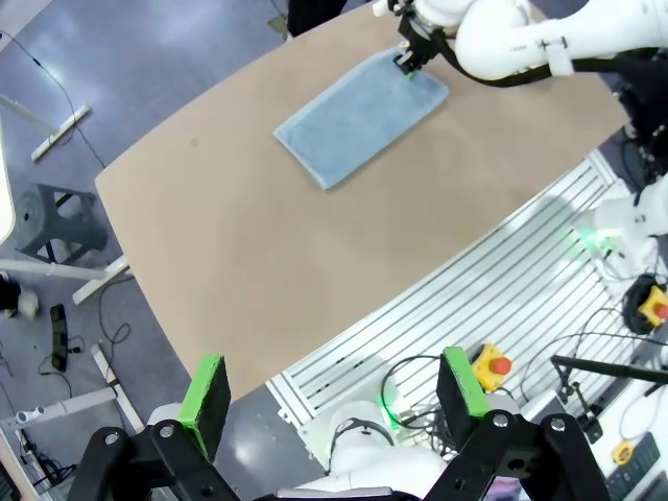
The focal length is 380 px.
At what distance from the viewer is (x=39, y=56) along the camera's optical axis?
188.3 cm

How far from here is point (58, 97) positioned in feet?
5.947

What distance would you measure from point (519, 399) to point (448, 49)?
0.761 m

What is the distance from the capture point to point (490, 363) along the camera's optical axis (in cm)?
73.0

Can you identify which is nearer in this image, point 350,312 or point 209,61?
point 350,312

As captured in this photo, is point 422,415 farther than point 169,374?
No

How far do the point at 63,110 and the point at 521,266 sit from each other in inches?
98.61

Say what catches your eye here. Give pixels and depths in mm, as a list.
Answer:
- blue towel [360, 117]: 737 mm

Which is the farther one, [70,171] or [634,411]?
[70,171]

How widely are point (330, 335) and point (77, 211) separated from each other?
1718 mm

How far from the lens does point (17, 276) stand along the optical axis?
1.684m

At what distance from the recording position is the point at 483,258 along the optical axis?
82.6 cm

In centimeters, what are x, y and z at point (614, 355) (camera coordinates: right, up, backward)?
(73.9, -25.5, -77.9)

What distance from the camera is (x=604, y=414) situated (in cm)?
71.1

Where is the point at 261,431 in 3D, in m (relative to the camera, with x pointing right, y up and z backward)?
(-0.319, -0.777, -1.562)

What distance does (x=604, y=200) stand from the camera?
787 mm

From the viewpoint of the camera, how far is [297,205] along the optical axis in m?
0.724

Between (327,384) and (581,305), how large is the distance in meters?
0.654
